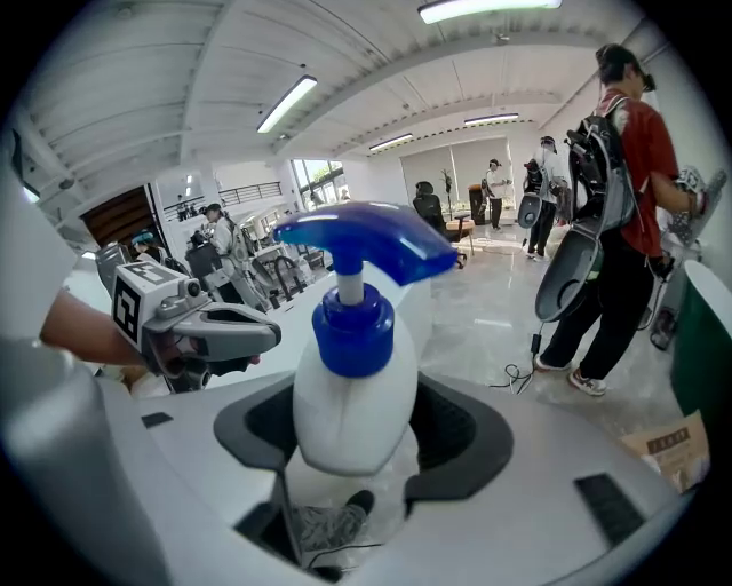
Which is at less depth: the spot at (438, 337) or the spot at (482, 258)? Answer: spot at (438, 337)
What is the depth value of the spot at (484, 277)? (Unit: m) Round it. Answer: 1.8
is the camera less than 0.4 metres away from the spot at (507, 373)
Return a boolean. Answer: False
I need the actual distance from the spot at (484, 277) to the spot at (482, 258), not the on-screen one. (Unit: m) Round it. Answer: 0.7
